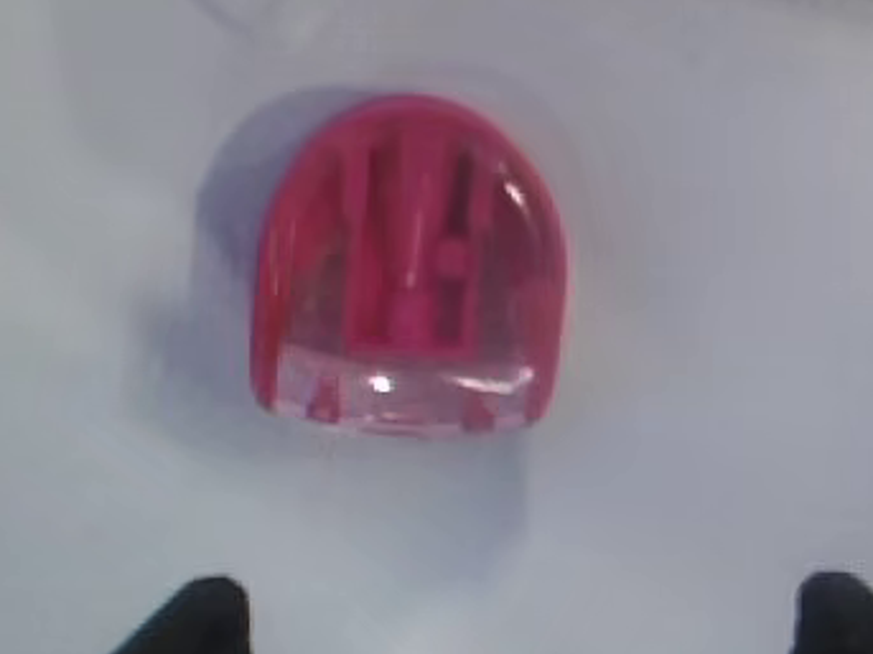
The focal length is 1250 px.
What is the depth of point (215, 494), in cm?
16.5
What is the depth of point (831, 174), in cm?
16.1
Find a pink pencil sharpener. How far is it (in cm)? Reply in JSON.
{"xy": [411, 268], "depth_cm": 14.3}
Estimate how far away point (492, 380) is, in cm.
14.9
